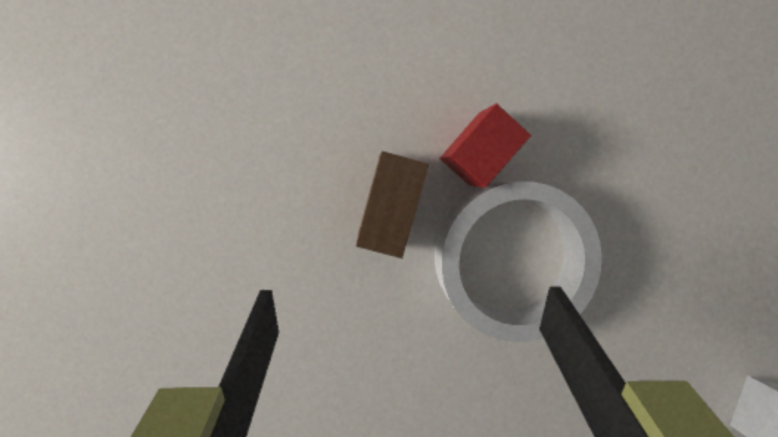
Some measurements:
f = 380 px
left-right and up-down from the gripper axis to the block @ (769, 418) = right 0.240 metres; down 0.142 metres
three-part end effector move to the block @ (485, 146) = right 0.048 metres; up 0.026 metres; forward 0.099 metres
jaw alignment to the spot at pixel (92, 395) = left 0.195 metres; down 0.127 metres
TCP lateral offset to the block @ (391, 205) = left 0.004 metres
TCP lateral offset to the roll of tape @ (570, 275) = right 0.110 metres
the block @ (391, 205) observed depth = 0.203 metres
